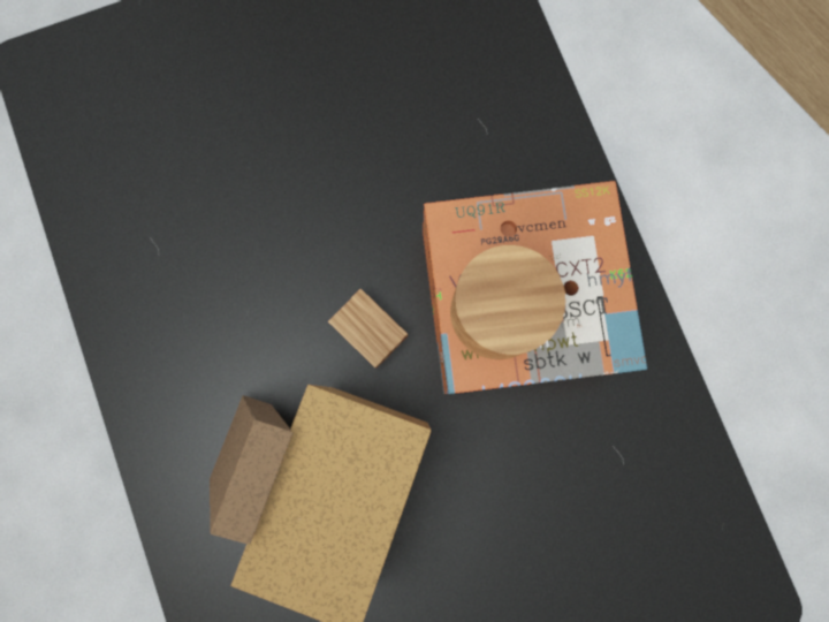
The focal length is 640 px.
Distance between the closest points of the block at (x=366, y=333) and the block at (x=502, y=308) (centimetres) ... 1.7
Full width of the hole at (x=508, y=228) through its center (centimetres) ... 0.9
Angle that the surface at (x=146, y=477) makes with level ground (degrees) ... 0
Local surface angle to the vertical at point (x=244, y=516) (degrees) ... 71
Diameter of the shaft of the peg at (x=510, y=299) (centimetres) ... 4.9
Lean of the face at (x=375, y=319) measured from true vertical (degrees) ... 90
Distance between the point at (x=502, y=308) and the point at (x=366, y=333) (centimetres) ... 11.0
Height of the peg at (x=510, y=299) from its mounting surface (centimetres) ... 4.3
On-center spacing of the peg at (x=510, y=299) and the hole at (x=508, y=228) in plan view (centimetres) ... 4.4
